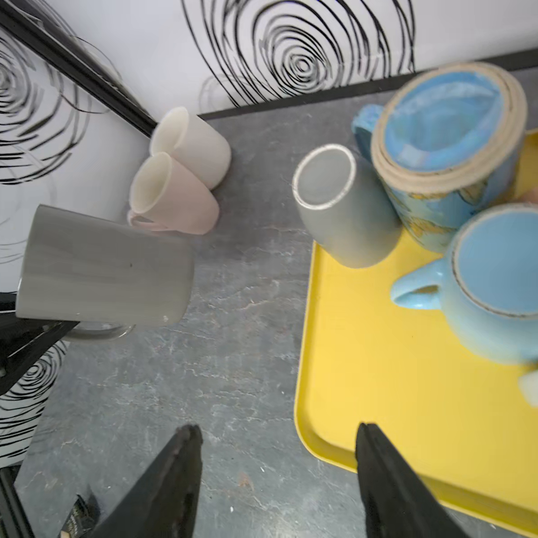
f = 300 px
Q1. Which is farther from the tips of the gripper's fingers, the pale pink mug at 169,198 or the light blue mug at 516,277?
A1. the pale pink mug

Q2. Would the white mug at 184,137 be too far for the gripper if its fingertips can move just 20 cm?
A2. yes

